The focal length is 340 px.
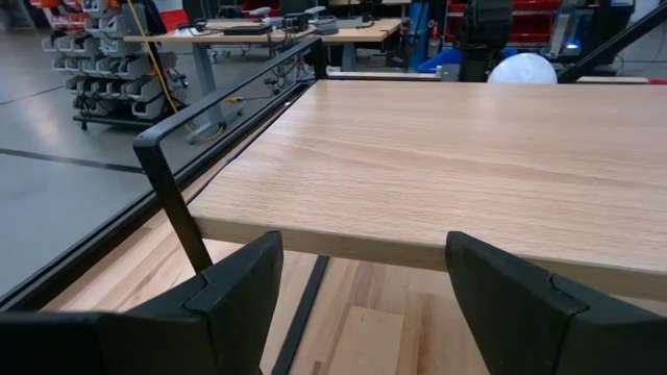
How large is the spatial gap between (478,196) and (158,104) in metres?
3.156

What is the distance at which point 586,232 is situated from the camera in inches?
4.89

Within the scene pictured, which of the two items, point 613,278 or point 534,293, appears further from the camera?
point 613,278

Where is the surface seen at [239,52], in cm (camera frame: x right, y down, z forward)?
(-138.8, -197.4, 479.2)

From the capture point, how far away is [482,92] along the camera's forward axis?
25.2 cm

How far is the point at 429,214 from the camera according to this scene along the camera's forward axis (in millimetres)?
134

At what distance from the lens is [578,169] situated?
0.526 feet

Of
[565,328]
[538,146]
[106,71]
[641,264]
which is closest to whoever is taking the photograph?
[565,328]

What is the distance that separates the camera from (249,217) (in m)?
0.133

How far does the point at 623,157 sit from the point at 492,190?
0.081m

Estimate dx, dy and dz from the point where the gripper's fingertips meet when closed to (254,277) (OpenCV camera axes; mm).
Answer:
(-30, 2, -29)

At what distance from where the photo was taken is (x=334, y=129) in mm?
209

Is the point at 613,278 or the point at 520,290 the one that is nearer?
the point at 520,290

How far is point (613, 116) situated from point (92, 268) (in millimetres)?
446

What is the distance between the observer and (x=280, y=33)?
2.016 m

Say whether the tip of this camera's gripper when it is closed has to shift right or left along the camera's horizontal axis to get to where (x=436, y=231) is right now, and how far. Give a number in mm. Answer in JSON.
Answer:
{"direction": "right", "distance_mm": 27}

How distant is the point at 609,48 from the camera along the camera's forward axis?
592mm

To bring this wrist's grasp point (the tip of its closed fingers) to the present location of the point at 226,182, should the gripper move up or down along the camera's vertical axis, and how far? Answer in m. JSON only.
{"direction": "up", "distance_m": 0.023}

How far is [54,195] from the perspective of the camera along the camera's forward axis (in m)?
2.080

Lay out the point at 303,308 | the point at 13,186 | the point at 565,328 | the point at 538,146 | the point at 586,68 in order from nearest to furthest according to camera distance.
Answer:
the point at 565,328, the point at 538,146, the point at 303,308, the point at 586,68, the point at 13,186

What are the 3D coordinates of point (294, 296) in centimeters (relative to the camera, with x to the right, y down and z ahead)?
(-3.5, 8.8, 28.2)

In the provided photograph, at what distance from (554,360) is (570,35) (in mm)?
4353

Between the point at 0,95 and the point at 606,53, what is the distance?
5.226 m

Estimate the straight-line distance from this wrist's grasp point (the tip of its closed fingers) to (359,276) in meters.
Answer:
0.196

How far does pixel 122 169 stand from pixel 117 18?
1052 millimetres

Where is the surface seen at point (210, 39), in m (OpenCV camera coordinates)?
(-0.796, -0.956, 2.110)

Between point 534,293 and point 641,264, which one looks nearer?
point 534,293
